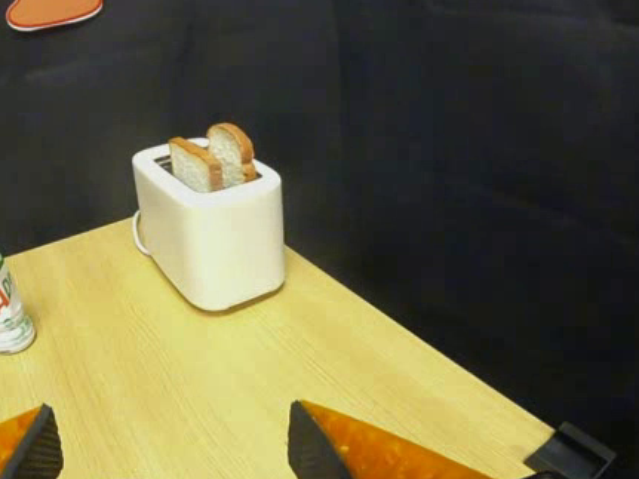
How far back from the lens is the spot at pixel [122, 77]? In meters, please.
Roughly 0.693 meters.
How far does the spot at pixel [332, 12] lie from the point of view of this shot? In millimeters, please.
That's 885 millimeters.
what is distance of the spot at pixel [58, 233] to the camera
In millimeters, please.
The camera is 752 millimeters from the spot at pixel [58, 233].
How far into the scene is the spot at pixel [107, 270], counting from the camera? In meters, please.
Looks like 0.594 meters.
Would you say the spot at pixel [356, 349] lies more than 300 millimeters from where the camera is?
yes
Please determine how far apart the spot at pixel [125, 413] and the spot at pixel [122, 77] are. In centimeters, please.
Just about 59.8 centimeters.
